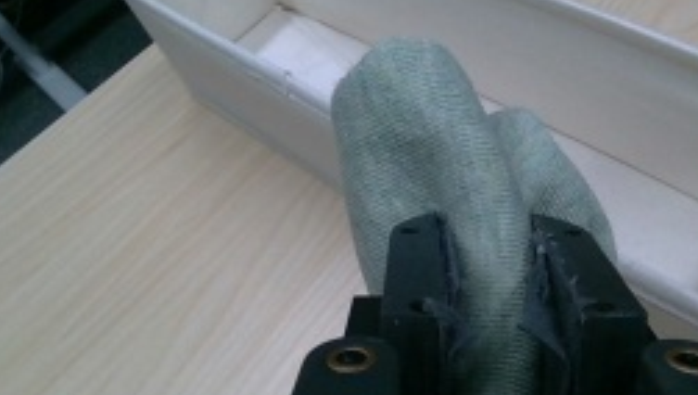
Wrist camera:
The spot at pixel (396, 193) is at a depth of 12.8 cm.
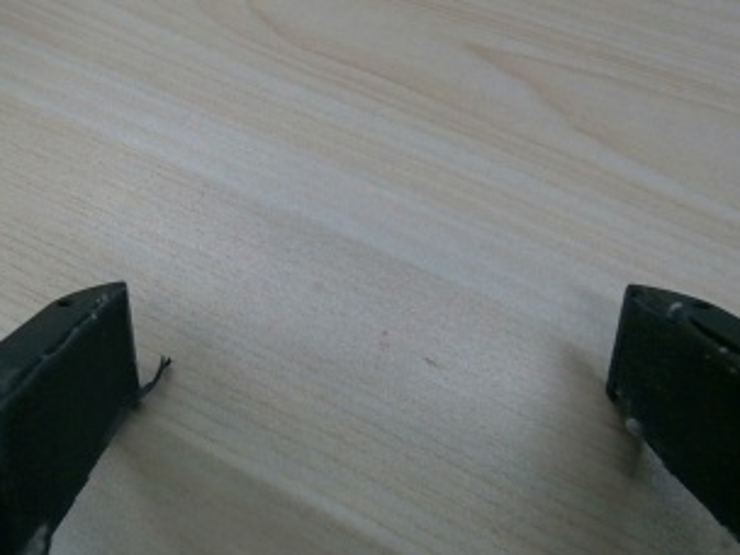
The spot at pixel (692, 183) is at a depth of 13.1 cm.
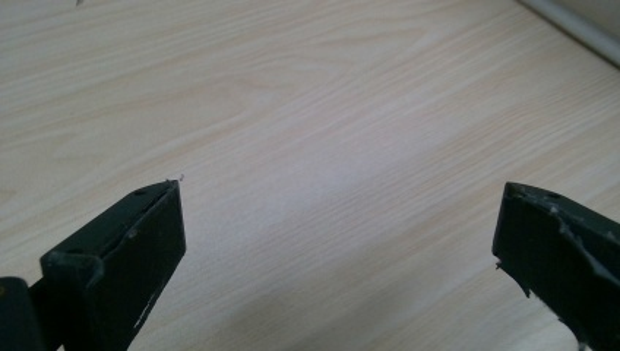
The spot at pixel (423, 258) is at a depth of 13.2 cm.
